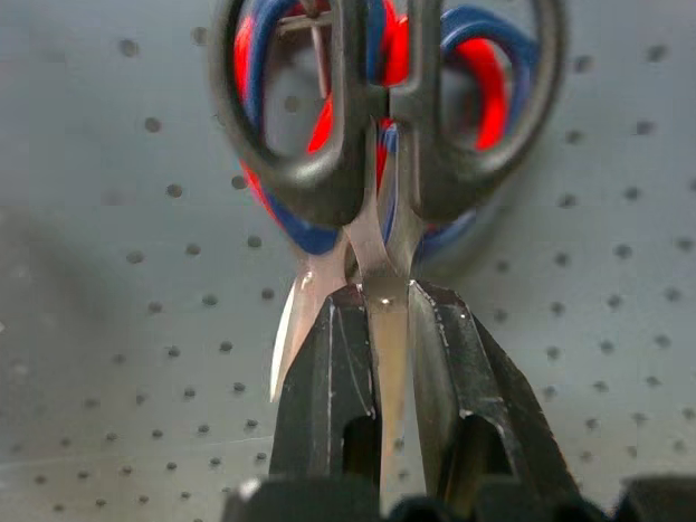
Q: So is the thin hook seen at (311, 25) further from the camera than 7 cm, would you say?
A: Yep.
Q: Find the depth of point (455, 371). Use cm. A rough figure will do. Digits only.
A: 7
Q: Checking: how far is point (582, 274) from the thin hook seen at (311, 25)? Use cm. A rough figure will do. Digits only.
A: 14
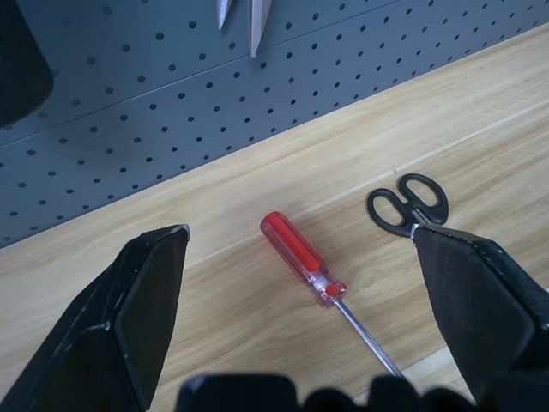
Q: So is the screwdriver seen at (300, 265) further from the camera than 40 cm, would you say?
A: Nope.
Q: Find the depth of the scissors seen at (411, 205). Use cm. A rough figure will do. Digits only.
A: 27
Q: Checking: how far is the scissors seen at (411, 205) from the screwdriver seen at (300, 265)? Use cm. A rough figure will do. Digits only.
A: 10
